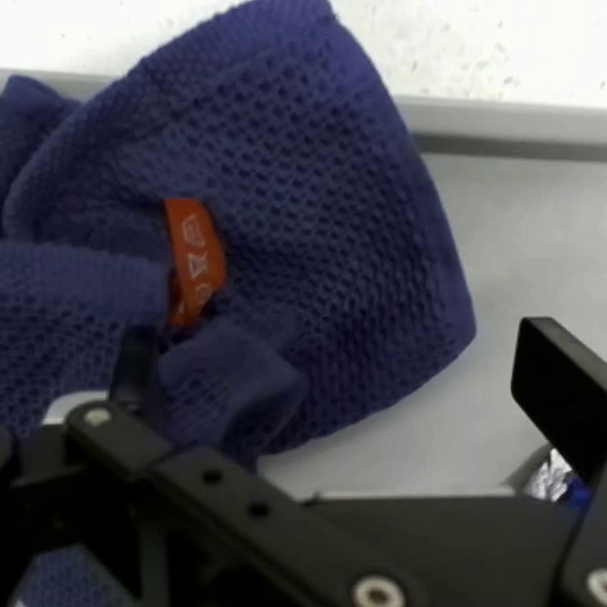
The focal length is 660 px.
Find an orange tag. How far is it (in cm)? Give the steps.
Pixel: (197, 257)
Opposite edges: (194, 200), (198, 321)
Span in the image = √((198 - 194)² + (321 - 200)²) = 121 px
Actual span ≈ 3.8 cm
Depth = focal length · actual span / span in the image = 660 · 3.8 / 121 = 20.7 cm
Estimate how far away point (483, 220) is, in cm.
24.4
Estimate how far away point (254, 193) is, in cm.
19.8
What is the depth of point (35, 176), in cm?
19.4
